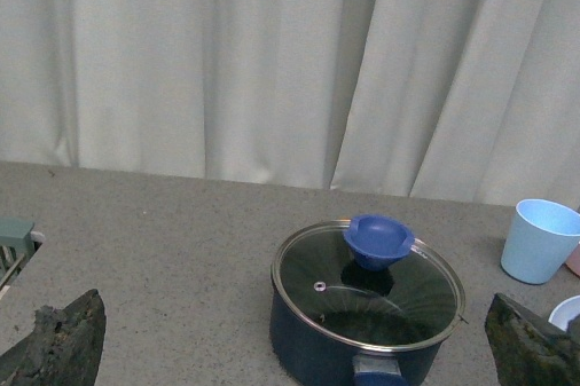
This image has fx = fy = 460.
To get my fingers lined up with the knob, which way and how far do I move sideways?
Approximately 10.1 cm right.
tcp to the knob along the approach axis, how far
I'd say 25.1 cm.
At what distance from the camera does the pot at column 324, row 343 appear?
Its depth is about 35.5 cm.
